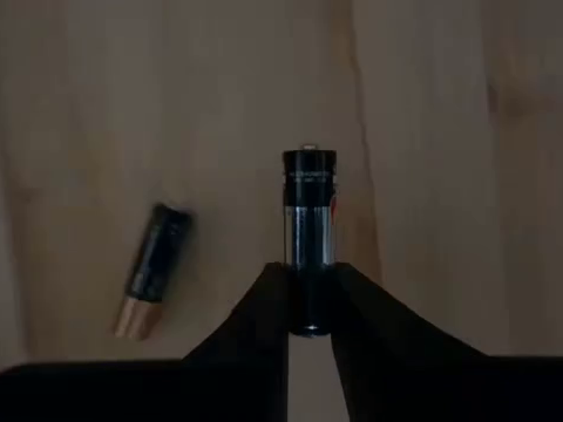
nearest pick (the silvery-dark battery @ 306,223, the spot at 169,130)	silvery-dark battery @ 306,223
range to the spot at 207,160 (centimetres)	14.0
the spot at 128,294 range from camera (centimetres)	13.9
the silvery-dark battery @ 306,223 / the spot at 548,59 distance (centimetres)	11.7
